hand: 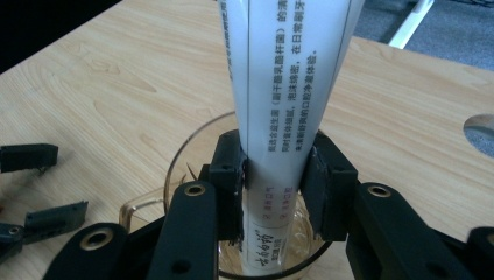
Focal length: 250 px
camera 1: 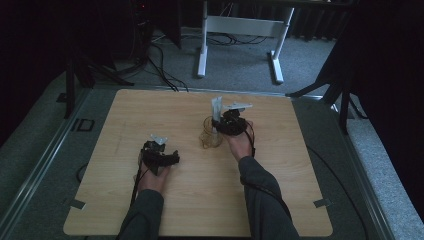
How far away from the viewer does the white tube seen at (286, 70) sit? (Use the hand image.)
Approximately 0.063 m.
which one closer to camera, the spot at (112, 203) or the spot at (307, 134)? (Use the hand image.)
The spot at (307, 134) is nearer.
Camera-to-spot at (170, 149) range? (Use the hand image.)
Its depth is about 0.249 m.
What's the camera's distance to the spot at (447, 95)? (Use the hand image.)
That's 0.246 m.
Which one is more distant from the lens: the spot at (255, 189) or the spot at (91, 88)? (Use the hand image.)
The spot at (91, 88) is further away.
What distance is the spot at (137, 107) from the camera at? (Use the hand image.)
Around 0.287 m.
